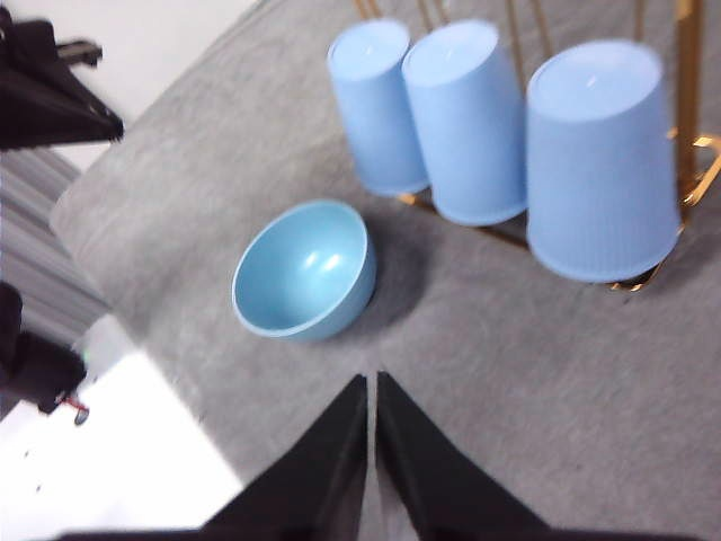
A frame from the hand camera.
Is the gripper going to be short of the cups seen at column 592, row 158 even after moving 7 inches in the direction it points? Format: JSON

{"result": false}

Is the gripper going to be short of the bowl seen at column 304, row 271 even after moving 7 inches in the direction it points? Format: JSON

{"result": true}

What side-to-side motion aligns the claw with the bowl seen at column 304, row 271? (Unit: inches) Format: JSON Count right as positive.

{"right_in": -2.2}

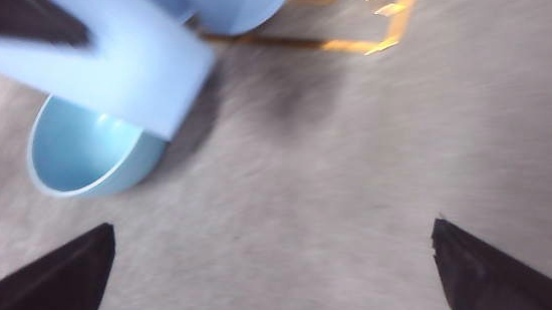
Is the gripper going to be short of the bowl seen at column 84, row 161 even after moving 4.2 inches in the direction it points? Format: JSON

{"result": true}

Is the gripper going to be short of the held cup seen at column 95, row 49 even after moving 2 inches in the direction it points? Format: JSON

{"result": true}

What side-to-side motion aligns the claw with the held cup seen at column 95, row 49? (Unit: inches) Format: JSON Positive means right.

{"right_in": -2.6}

